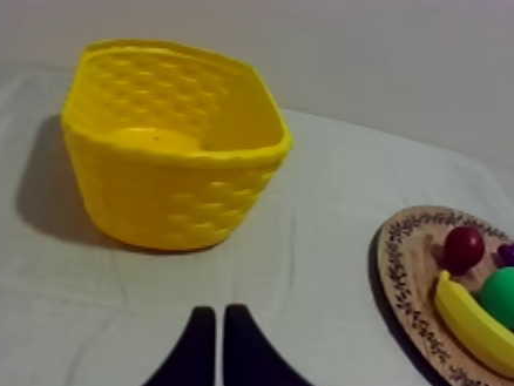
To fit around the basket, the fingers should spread 172mm.
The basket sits 537mm from the camera.
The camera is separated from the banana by 357mm.
